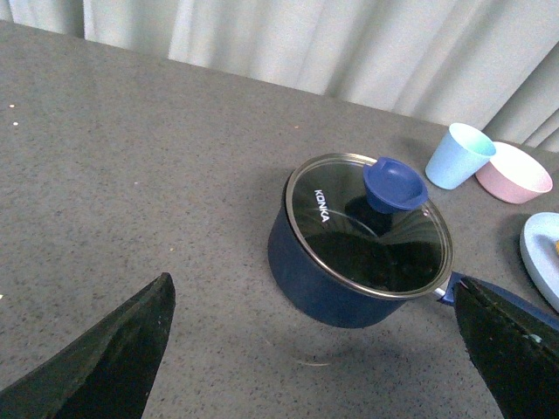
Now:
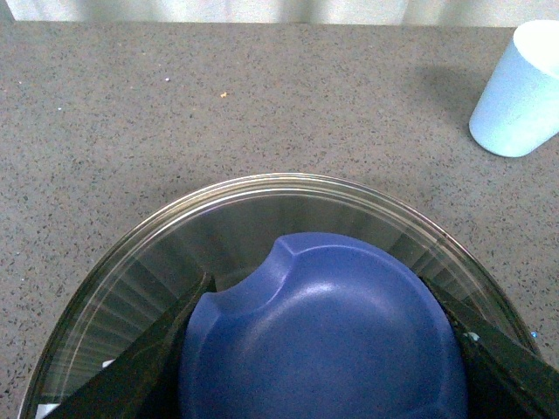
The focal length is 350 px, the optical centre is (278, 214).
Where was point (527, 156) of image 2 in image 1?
[453, 190]
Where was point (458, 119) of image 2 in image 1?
[420, 166]
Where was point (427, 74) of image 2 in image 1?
[404, 141]
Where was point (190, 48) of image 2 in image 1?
[274, 98]
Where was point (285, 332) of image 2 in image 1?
[384, 179]
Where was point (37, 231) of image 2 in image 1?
[210, 172]
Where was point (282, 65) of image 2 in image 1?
[326, 118]
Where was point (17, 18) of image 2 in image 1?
[171, 59]
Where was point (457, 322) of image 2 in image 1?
on the gripper
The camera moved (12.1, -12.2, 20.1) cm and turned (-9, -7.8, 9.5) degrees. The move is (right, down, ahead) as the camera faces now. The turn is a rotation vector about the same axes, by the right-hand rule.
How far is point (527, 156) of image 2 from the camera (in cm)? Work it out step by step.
Match in image 1: (453, 190)
Lens distortion: small
Without the rotation = (453, 190) rotated by (9, 7.8, -9.5) degrees = (512, 93)
Shift in y = 93 - 156 = -63 px
Pixels from centre = 93 - 214 = -121 px
Depth = (focal length * move down - pixels from centre * move ahead) / shift = (350 * (-12.2) - (-121) * 20.1) / (-63) = (-4270 - (-2432.1)) / (-63) = -1837.9 / (-63) = 29.2 cm
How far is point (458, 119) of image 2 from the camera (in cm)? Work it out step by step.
Match in image 1: (420, 166)
Lens distortion: small
Without the rotation = (420, 166) rotated by (9, 7.8, -9.5) degrees = (470, 73)
Shift in y = 73 - 119 = -46 px
Pixels from centre = 73 - 214 = -141 px
Depth = (focal length * move down - pixels from centre * move ahead) / shift = (350 * (-12.2) - (-141) * 20.1) / (-46) = (-4270 - (-2834.1)) / (-46) = -1435.9 / (-46) = 31.2 cm
